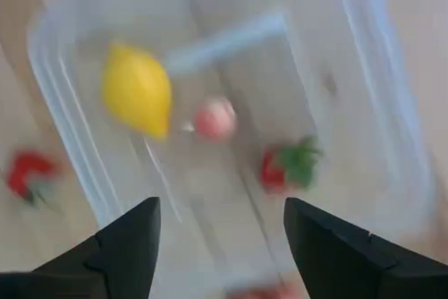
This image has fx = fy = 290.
If horizontal pixel positions are counted from the image's left edge, is the yellow lemon's value smaller or larger than the gripper's?
smaller
Between the yellow lemon and the image centre, which has the larger pixel x-coordinate, the object or the centre?
the centre
Suppose a caption reads 'the strawberry seen at (288, 160) appears on the right side of the pink berry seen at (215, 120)'. Is the caption in error?
no
Rotating the picture 90 degrees counterclockwise, which would sit farther left, the strawberry seen at (288, 160) or the yellow lemon?
the yellow lemon
From the camera's viewpoint, would 'go left of the pink berry' be a good hint for finding the strawberry seen at (288, 160)?
no
